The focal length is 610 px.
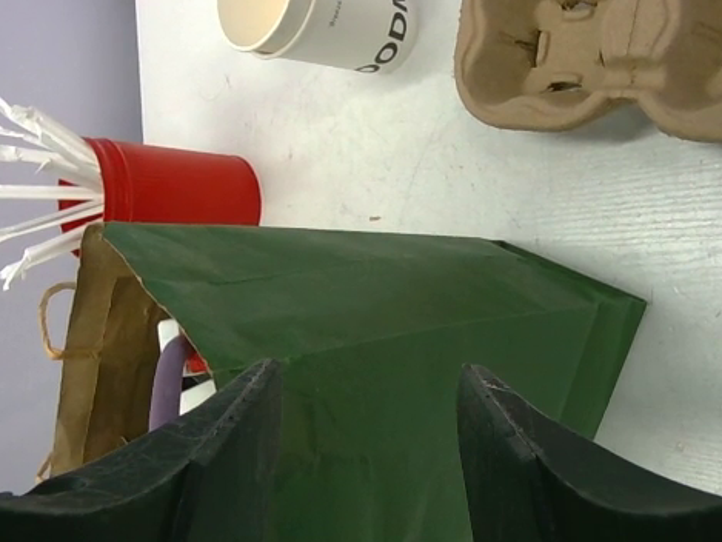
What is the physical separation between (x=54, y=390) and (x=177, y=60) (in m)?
0.421

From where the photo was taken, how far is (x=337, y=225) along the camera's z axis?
52.3cm

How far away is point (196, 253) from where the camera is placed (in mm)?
228

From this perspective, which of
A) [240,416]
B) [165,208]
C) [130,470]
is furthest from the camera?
[165,208]

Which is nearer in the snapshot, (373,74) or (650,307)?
(650,307)

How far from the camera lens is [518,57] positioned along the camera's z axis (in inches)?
14.57

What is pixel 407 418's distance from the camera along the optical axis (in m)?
0.210

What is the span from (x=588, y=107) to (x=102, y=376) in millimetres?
265

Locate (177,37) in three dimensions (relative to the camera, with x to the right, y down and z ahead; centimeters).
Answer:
(-20.9, -26.6, 70.9)

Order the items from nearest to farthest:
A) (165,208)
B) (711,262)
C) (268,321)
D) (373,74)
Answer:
(268,321)
(711,262)
(373,74)
(165,208)

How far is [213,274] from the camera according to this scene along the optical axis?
0.214 meters

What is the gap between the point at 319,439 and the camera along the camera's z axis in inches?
7.11

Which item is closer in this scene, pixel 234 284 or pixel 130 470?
pixel 130 470

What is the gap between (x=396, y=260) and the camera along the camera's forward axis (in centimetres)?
28.0

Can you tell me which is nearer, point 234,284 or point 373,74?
point 234,284

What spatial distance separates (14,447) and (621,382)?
2.215ft

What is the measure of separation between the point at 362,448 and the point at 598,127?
10.26 inches

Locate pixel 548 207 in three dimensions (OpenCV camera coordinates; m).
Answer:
(0.119, -0.040, 0.383)

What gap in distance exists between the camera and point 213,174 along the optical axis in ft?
1.876

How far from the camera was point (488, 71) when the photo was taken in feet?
1.194

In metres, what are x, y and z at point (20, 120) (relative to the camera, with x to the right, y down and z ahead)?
(-0.279, -0.123, 0.508)

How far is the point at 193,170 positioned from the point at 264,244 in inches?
13.19

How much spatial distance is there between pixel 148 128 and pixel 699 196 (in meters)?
0.643
